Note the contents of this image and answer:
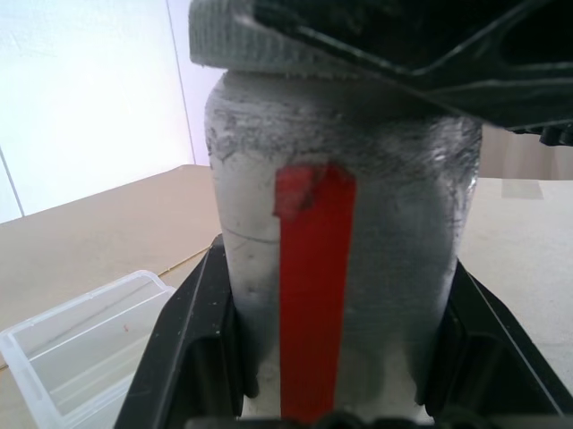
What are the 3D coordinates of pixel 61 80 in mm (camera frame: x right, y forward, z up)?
(-393, 600, 237)

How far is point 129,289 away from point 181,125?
2.211 ft

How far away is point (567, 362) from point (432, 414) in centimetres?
18.4

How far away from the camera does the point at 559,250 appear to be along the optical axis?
312 mm

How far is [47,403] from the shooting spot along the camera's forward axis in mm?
140

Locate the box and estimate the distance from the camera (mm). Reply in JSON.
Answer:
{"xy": [81, 349], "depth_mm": 217}

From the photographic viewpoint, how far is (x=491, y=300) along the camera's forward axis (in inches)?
2.54

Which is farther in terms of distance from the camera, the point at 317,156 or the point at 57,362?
the point at 57,362

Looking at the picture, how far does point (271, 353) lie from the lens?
2.44 inches

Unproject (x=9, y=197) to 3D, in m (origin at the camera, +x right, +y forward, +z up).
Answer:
(-0.443, 0.549, 0.030)

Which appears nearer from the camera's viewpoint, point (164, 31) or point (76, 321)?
point (76, 321)

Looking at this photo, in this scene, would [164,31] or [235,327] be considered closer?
[235,327]

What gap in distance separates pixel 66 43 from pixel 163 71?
8.33 inches

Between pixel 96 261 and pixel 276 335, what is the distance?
38.1 cm

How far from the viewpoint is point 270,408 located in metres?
0.07

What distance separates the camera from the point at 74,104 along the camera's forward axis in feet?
2.05

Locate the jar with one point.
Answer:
(385,232)

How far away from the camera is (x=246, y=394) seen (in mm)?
70

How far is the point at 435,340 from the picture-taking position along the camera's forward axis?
0.210 ft
